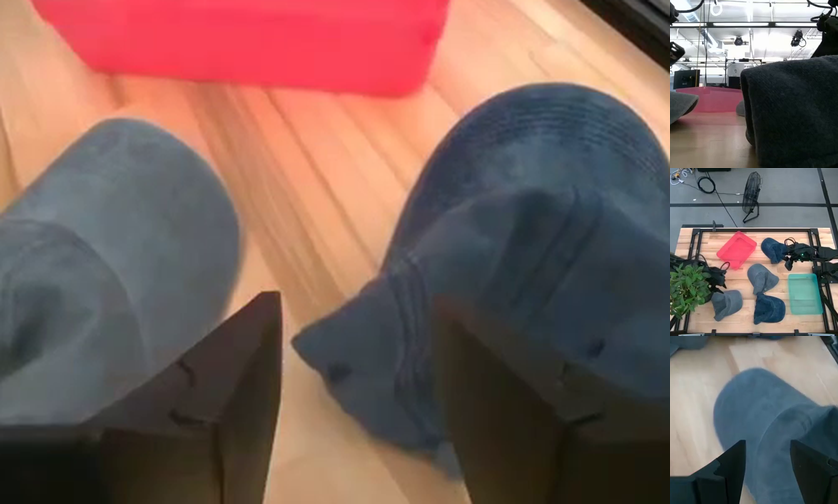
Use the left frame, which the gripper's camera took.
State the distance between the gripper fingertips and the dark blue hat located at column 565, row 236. Looks like 14.6 cm.
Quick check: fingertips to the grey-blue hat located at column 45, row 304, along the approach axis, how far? Around 9.9 cm forward.
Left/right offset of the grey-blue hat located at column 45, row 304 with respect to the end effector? It's 12.0 cm left.
